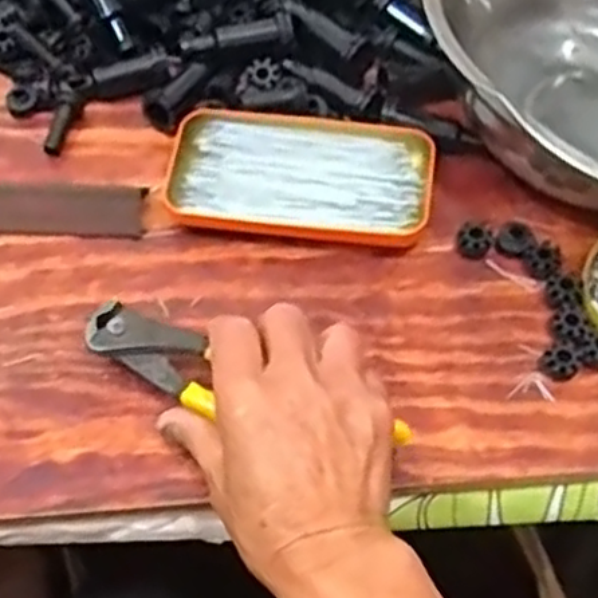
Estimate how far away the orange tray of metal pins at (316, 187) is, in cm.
51.0
